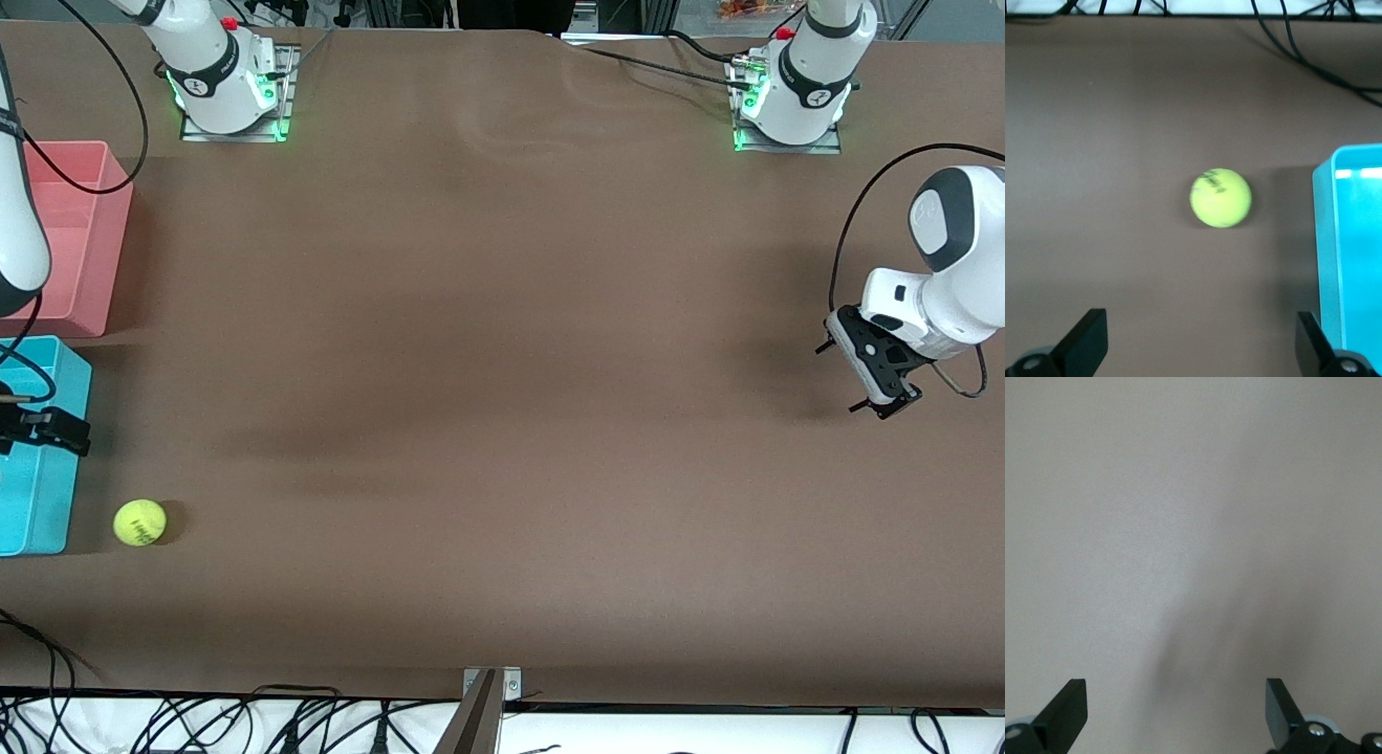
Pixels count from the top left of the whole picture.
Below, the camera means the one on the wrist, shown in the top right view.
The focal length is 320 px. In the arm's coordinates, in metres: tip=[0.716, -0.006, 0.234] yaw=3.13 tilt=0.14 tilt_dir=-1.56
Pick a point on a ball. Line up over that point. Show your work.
Ball: at (1220, 198)
Where the gripper would land: (1215, 254)
Error right in the picture ≈ 0.008 m
Error up in the picture ≈ 0.067 m
Picture right, in the arm's axes = (cos(yaw), sin(yaw)) = (cos(3.13), sin(3.13)) = (-1.000, 0.012)
Picture up, in the arm's axes = (-sin(yaw), cos(yaw)) = (-0.012, -1.000)
Move = error right × picture right + error up × picture up = 0.008 × (-1.000, 0.012) + 0.067 × (-0.012, -1.000) = (-0.009, -0.067) m
Target = tip + move = (0.716, -0.006) + (-0.009, -0.067) = (0.707, -0.073) m
Length of the move = √((-0.009)² + (-0.067)²) = 0.068 m
Lined up before the move (within 0.02 m)? 0.068 ≥ 0.02, so no
